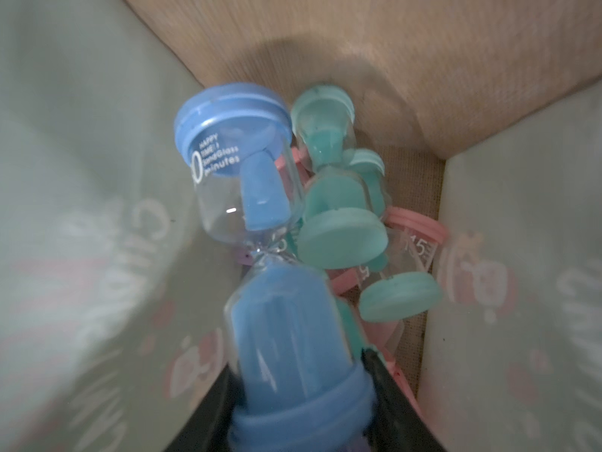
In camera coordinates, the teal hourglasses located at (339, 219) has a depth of 11 cm.
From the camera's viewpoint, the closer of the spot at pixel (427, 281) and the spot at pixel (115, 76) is the spot at pixel (115, 76).
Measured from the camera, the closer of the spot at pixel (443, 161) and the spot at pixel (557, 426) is the spot at pixel (557, 426).
